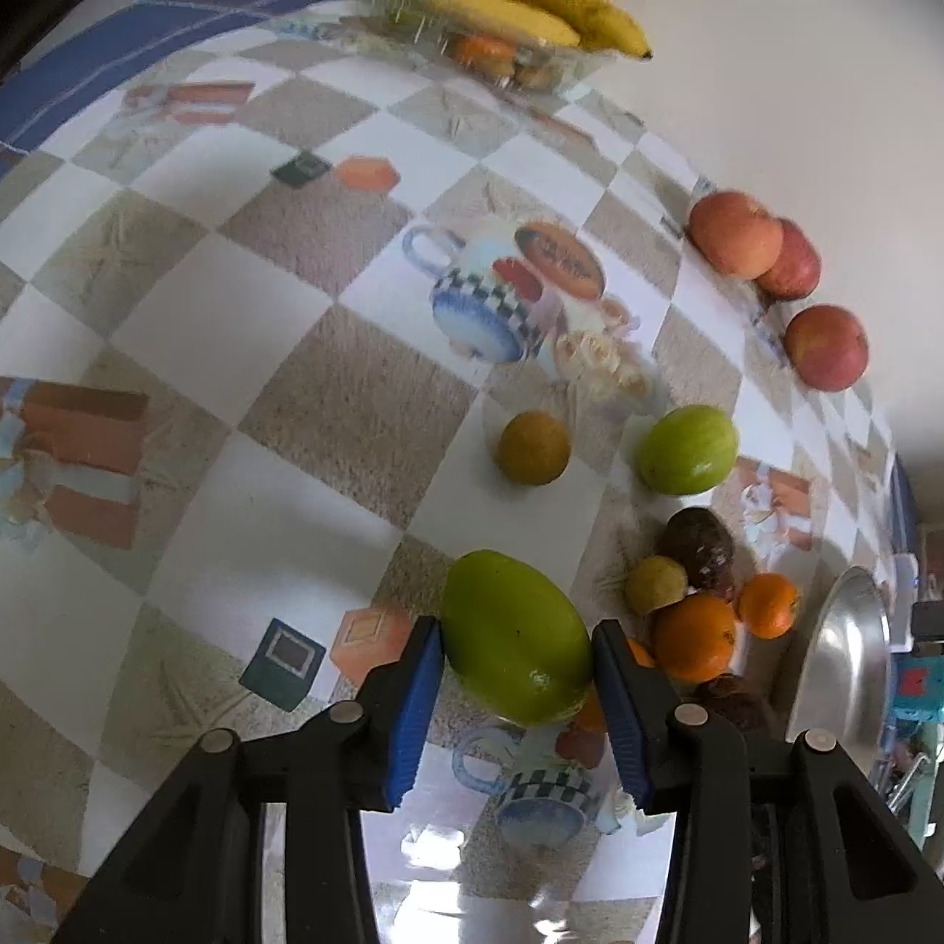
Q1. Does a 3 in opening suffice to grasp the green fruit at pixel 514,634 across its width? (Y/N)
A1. Y.

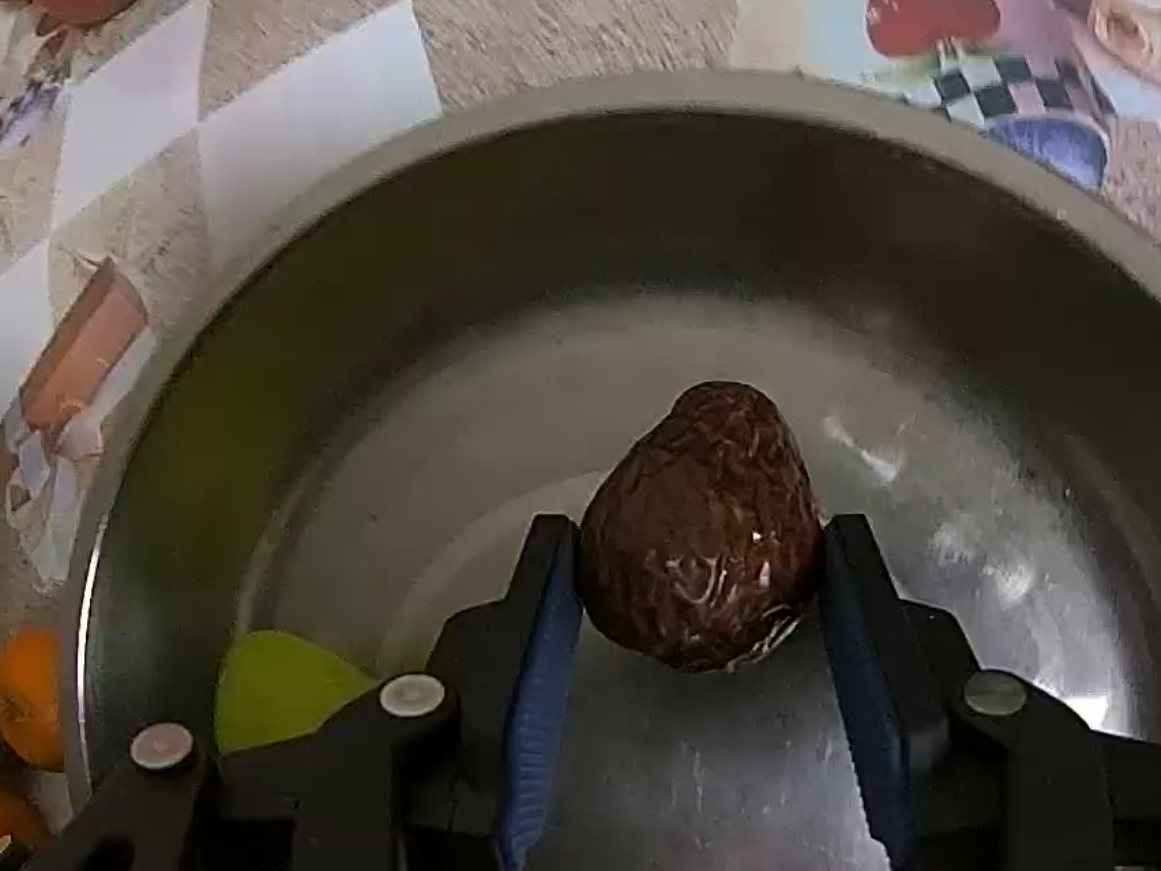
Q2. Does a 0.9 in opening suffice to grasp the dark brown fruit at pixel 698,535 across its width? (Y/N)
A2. N.

